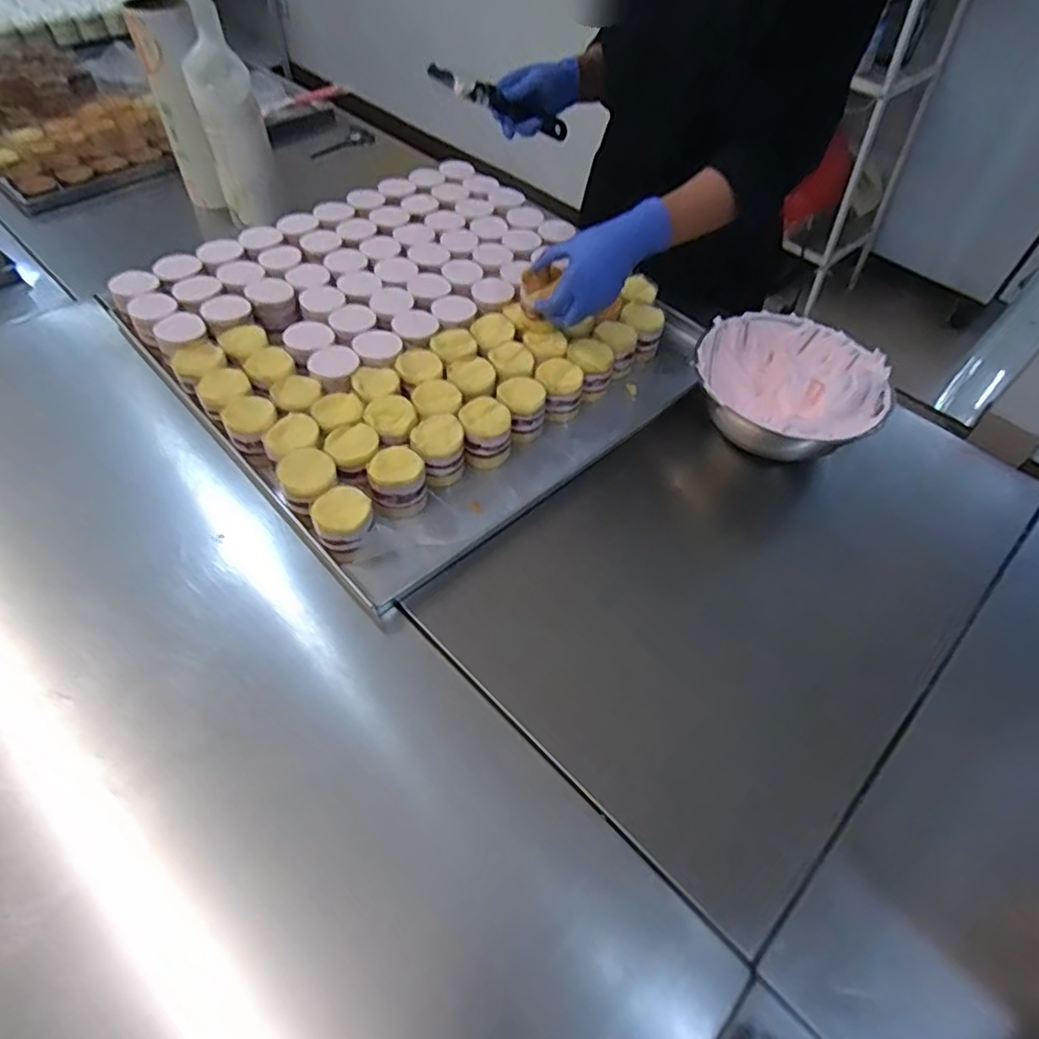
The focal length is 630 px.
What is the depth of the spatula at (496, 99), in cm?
84.1
